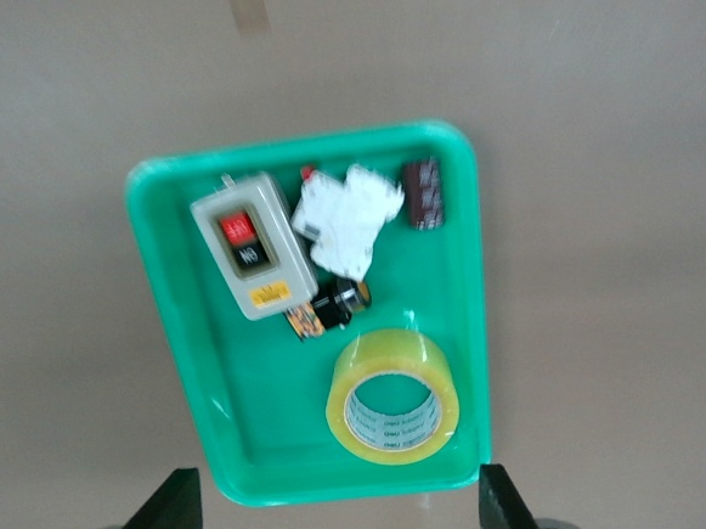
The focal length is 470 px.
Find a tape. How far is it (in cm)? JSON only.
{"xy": [405, 438], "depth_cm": 42.0}
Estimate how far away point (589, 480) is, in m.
0.478
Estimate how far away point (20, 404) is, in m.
0.453
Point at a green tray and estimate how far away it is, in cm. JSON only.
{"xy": [255, 383], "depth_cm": 44.0}
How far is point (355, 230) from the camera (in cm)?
34.9
